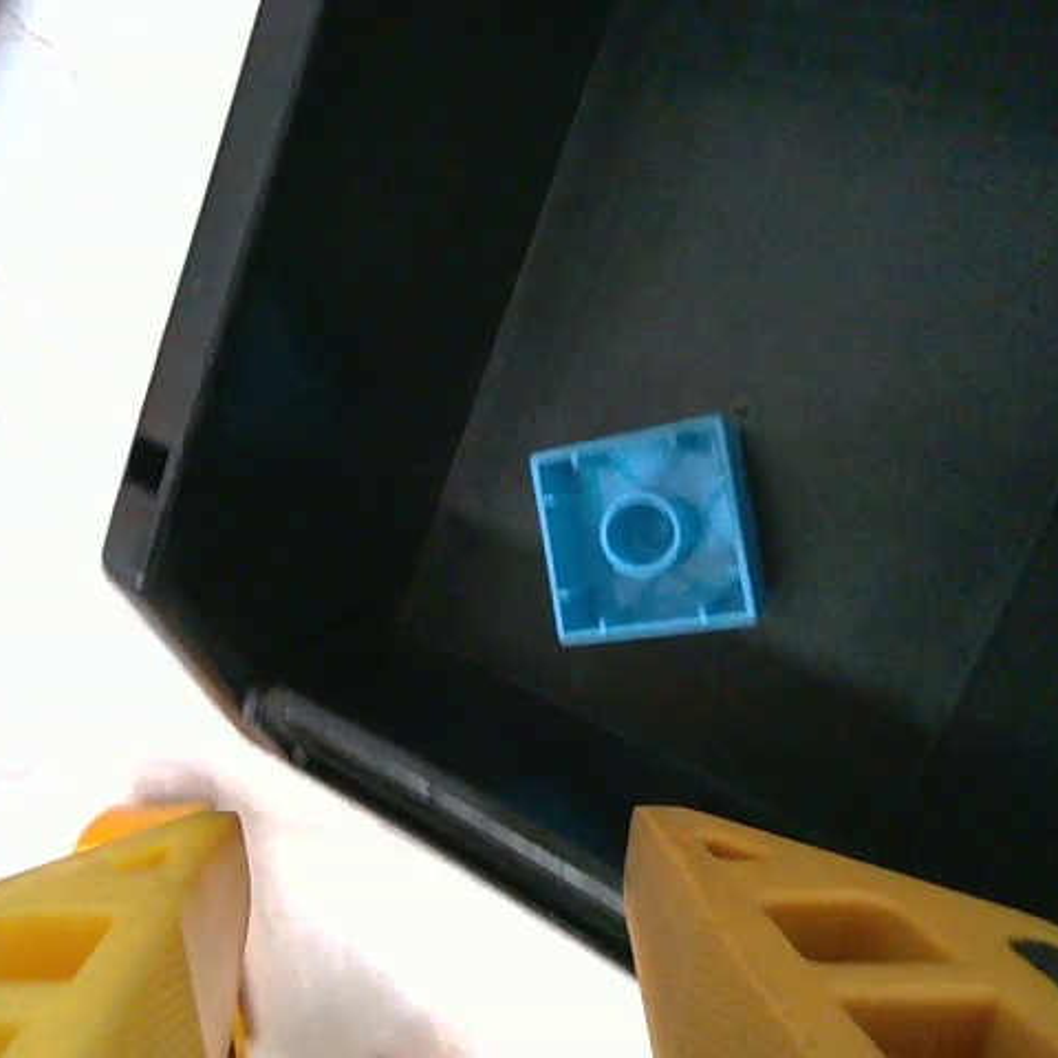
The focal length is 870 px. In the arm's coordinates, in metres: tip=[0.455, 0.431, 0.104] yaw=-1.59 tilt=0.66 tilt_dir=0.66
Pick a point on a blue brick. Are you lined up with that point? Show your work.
Blue brick: pixel (642, 534)
Where the gripper would land if it went straight down: (604, 736)
Error right in the image ~ 0.010 m
Error up in the image ~ 0.036 m
Image right, in the arm's axes = (cos(yaw), sin(yaw)) = (cos(-1.59), sin(-1.59)) = (-0.019, -1.000)
Image up, in the arm's axes = (-sin(yaw), cos(yaw)) = (1.000, -0.019)
Move = error right * image right + error up * image up = 0.010 * (-0.019, -1.000) + 0.036 * (1.000, -0.019) = (0.036, -0.011) m
New position = tip + move = (0.455, 0.431) + (0.036, -0.011) = (0.491, 0.420) m
Distance to move = sqrt(0.036**2 + (-0.011)**2) = 0.038 m
Lined up (within 0.02 m)? 0.038 >= 0.02, so no
